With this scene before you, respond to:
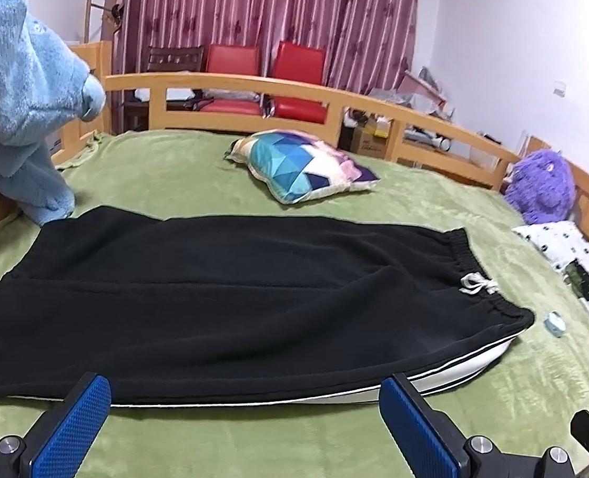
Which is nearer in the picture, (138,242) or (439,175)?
(138,242)

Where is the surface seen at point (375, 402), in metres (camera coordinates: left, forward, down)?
(-0.105, 0.349, 0.192)

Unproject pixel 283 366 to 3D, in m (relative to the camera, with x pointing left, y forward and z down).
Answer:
(0.010, 0.360, 0.149)

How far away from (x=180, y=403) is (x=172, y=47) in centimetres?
247.0

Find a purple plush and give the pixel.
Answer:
(539, 186)

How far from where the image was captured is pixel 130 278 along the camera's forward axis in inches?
17.47

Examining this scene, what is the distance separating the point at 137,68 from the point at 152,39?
0.846 feet

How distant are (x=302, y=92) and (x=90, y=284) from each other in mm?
988

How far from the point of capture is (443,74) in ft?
7.261

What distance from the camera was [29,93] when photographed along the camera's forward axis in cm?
34.2

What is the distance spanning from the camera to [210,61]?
200.0cm

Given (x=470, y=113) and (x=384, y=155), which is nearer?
(x=384, y=155)

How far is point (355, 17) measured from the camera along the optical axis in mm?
2090

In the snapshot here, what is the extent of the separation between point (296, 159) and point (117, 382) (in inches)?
26.34

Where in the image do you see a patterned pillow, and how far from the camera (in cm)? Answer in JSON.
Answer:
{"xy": [302, 165], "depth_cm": 80.1}

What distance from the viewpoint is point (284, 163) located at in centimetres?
79.9

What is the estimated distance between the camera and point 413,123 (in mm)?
1223

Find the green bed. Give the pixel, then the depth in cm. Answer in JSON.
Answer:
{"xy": [251, 469], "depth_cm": 25.2}

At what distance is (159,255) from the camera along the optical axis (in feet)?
1.660

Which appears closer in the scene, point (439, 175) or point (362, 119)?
point (439, 175)
